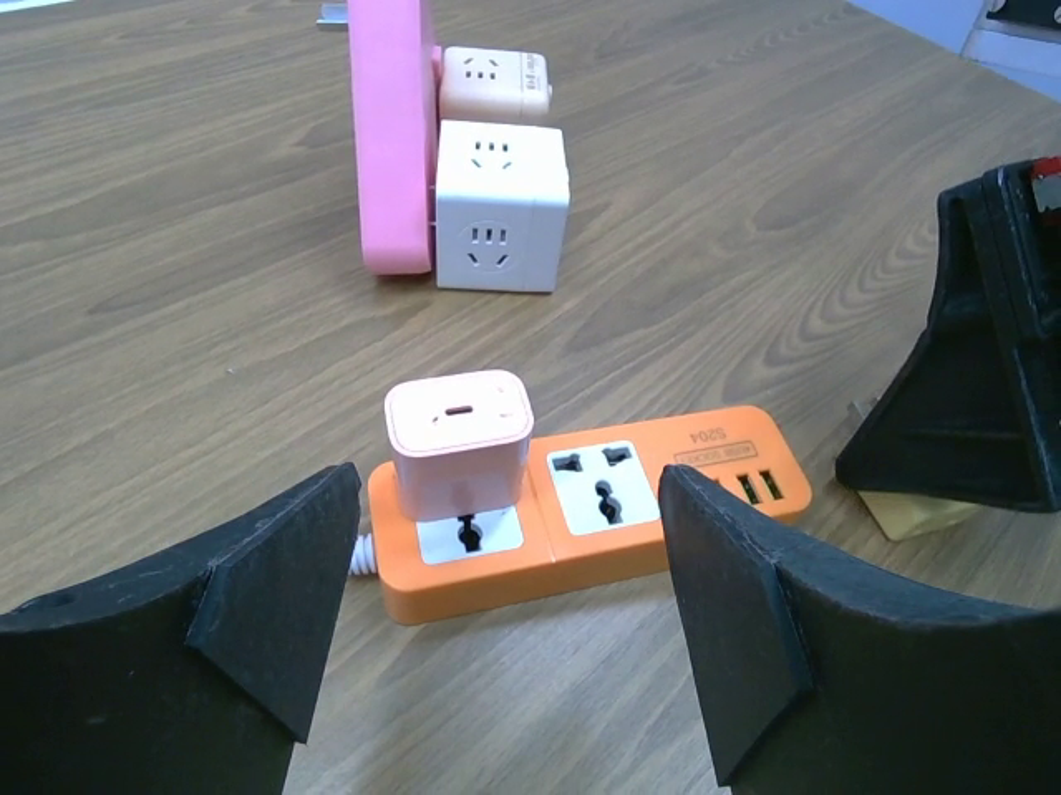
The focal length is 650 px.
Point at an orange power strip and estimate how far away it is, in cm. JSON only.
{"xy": [542, 547], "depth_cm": 21.4}
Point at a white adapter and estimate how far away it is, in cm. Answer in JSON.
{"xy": [503, 189], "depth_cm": 28.1}
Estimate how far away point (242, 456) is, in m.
0.255
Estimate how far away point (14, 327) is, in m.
0.279
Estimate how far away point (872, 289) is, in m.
0.360
